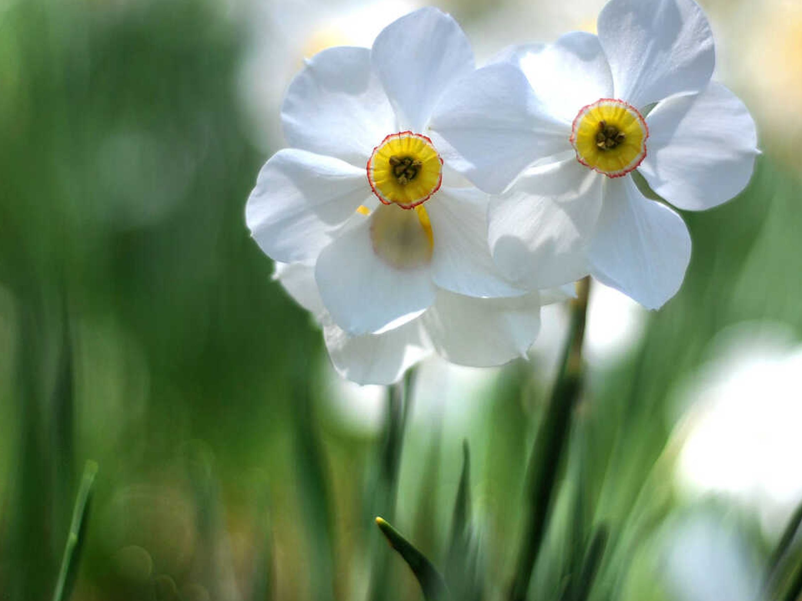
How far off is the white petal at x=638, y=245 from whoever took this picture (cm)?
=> 22.3 cm
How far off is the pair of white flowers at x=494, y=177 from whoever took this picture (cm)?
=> 22.0 cm
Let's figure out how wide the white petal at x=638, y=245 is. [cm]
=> 2.1 cm
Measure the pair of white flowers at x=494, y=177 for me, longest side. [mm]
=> 101 mm
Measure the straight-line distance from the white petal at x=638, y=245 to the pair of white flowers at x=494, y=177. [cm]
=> 3.3 cm
